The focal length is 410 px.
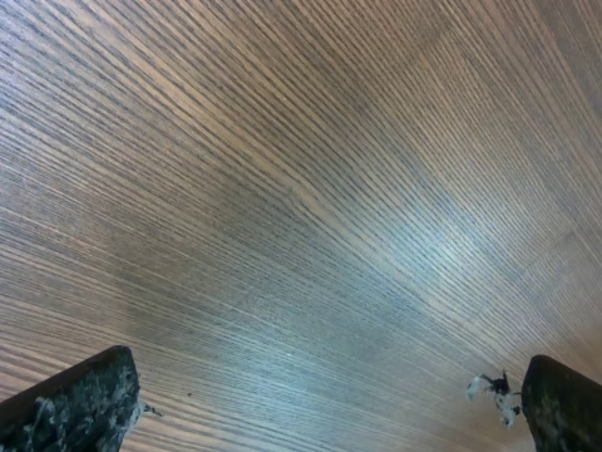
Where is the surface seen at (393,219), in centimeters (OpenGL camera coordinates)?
(4.6, 0.3, -20.1)

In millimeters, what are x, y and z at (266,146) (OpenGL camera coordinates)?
(-14, 32, -166)

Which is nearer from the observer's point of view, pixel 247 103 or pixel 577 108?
pixel 247 103

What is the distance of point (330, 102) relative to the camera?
0.164 meters

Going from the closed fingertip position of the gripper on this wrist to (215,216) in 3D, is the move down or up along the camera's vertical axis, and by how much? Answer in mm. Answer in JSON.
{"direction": "up", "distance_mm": 38}

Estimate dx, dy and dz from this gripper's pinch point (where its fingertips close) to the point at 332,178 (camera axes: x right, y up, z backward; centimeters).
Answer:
(0.7, 5.5, -8.7)

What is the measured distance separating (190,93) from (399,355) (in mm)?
199

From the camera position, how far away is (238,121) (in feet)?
0.520

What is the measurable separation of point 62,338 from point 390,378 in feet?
0.627

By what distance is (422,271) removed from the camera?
225 millimetres

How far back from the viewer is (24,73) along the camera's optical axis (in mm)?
134

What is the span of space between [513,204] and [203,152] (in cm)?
16.8

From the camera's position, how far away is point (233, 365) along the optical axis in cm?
22.2

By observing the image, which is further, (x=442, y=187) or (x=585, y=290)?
(x=585, y=290)

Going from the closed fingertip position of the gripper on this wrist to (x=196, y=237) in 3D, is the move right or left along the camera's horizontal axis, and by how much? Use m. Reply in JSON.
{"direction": "left", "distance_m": 0.052}

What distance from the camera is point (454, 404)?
0.310 meters

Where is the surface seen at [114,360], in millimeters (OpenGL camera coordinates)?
(-39, -29, -90)

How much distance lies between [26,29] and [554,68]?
8.28 inches

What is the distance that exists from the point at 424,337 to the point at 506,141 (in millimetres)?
131

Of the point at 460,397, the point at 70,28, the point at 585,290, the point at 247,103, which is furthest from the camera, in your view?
the point at 460,397

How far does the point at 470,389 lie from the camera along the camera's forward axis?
12.04 inches

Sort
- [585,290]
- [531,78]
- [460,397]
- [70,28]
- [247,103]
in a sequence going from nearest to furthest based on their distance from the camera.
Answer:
[70,28] < [247,103] < [531,78] < [585,290] < [460,397]

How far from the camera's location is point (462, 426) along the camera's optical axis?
331 millimetres

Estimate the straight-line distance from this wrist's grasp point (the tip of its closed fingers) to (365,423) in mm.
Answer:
223

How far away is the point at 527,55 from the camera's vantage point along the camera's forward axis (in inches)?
6.91

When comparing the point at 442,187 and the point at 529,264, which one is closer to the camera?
the point at 442,187
